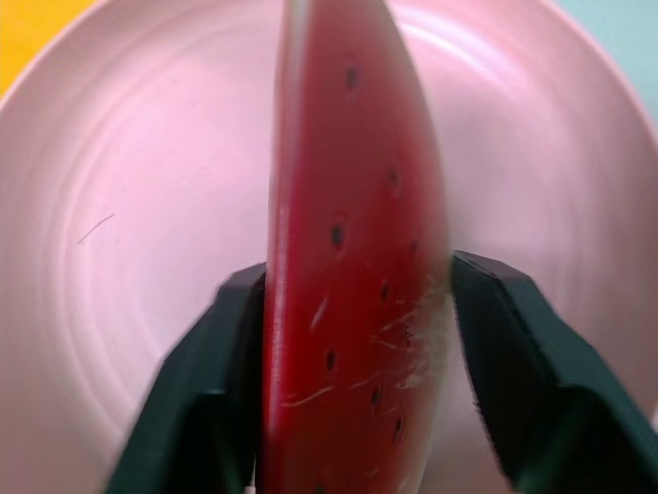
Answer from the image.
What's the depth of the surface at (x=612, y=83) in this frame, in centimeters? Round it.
11
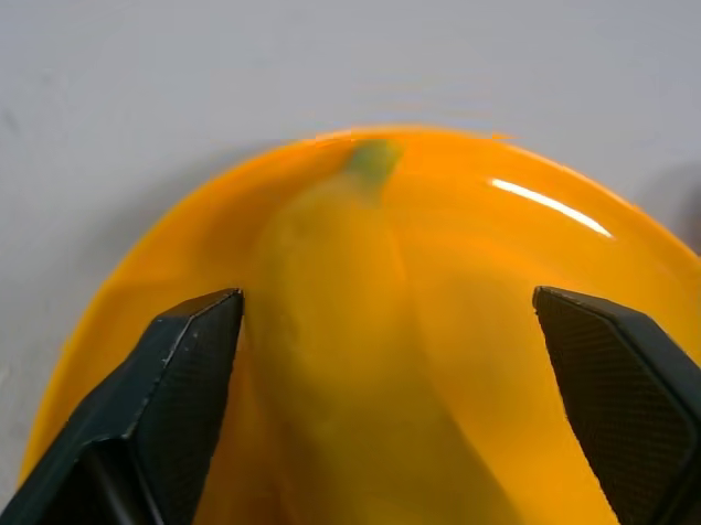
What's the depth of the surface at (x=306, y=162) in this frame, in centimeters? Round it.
12
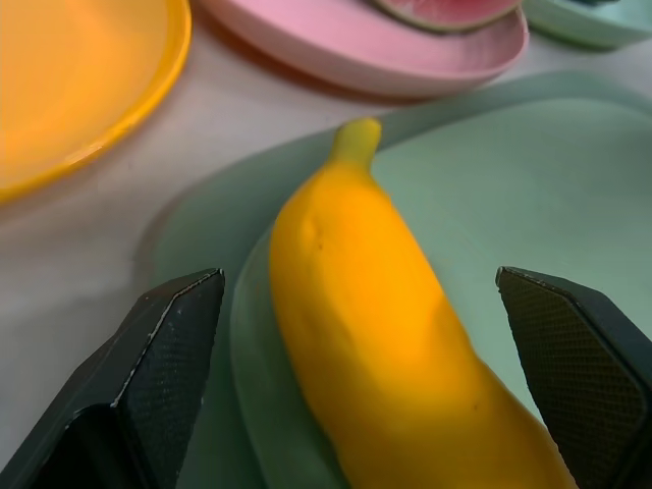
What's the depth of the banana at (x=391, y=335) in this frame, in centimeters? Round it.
8
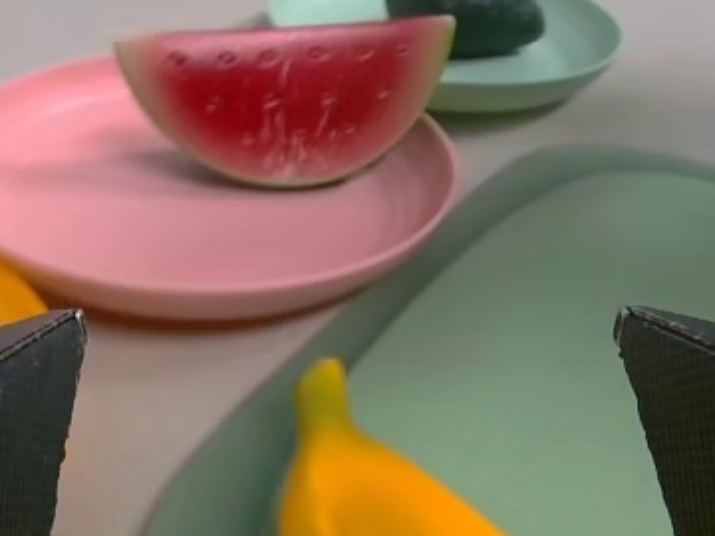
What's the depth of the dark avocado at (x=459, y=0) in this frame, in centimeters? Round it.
38
